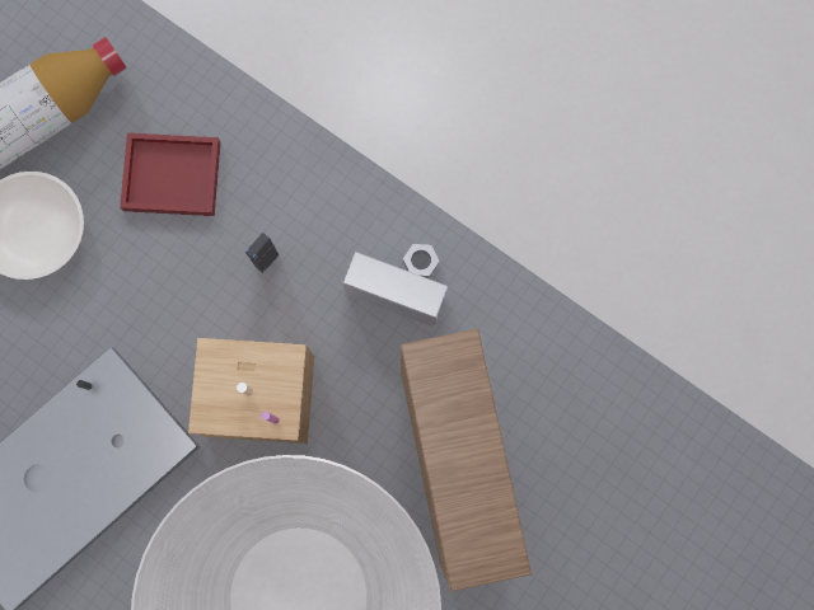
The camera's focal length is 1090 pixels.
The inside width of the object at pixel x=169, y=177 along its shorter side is 5.5 cm.
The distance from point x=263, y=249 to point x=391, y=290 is 10.4 cm.
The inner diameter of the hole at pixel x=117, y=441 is 1.1 cm.
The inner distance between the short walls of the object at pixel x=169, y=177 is 6.7 cm.
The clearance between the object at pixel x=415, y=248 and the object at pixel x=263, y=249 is 10.2 cm.
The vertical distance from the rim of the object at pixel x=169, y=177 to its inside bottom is 0.8 cm.
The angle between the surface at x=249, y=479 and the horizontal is 63 deg.
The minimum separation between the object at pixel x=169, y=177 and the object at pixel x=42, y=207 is 3.0 cm.
